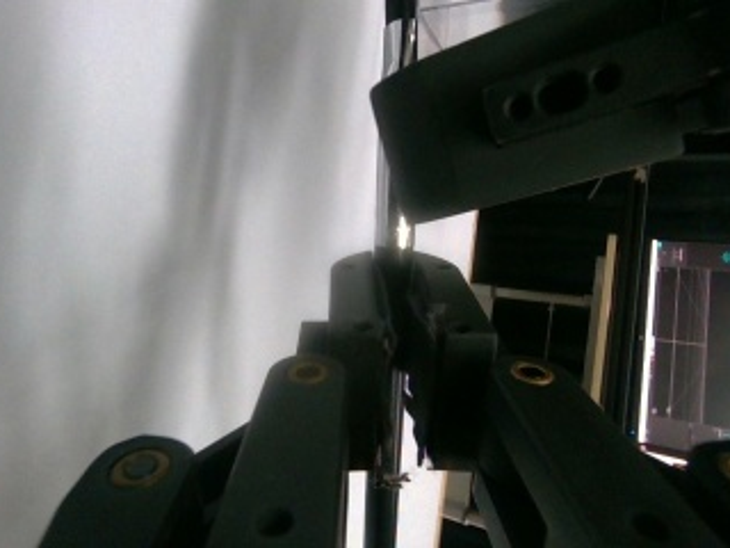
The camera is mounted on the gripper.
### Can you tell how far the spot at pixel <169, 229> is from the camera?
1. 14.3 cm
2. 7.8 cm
1.

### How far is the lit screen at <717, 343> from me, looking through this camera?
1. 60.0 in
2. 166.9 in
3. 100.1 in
1.

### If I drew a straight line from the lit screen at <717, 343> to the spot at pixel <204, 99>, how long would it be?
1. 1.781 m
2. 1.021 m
1.

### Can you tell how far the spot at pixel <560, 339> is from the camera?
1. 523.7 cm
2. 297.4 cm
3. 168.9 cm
3.

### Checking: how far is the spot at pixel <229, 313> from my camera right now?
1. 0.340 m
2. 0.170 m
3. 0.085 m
2.

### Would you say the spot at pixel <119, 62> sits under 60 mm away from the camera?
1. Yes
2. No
2.

